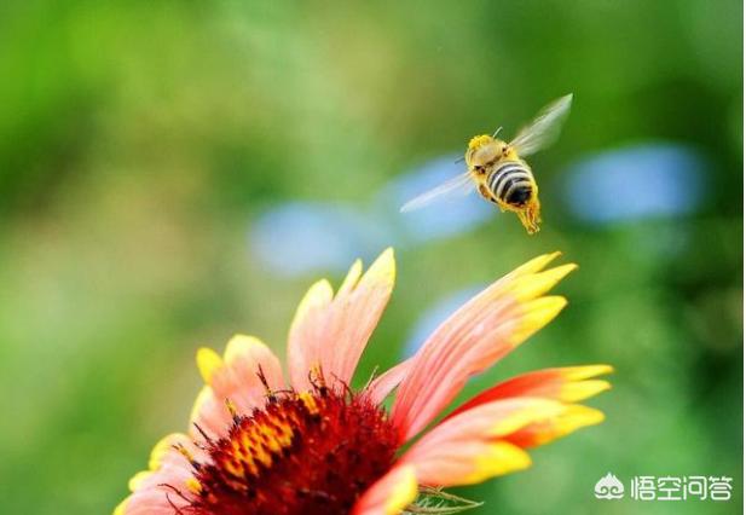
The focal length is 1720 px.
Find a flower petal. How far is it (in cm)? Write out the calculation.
Location: (476, 340)
Endpoints: (392, 417), (573, 265)
Apparent size = √((573 - 392)² + (417 - 265)²) = 236 px
Actual size ≈ 2.4 cm
Distance = focal length × actual size / apparent size = 1720 × 2.4 / 236 = 17.5 cm
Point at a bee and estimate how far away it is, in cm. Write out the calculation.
Location: (504, 168)
Endpoints: (403, 212), (571, 103)
Apparent size = √((571 - 403)² + (212 - 103)²) = 200 px
Actual size ≈ 2.4 cm
Distance = focal length × actual size / apparent size = 1720 × 2.4 / 200 = 20.6 cm
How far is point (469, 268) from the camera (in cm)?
30.0
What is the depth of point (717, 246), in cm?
27.7
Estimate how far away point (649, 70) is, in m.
0.298
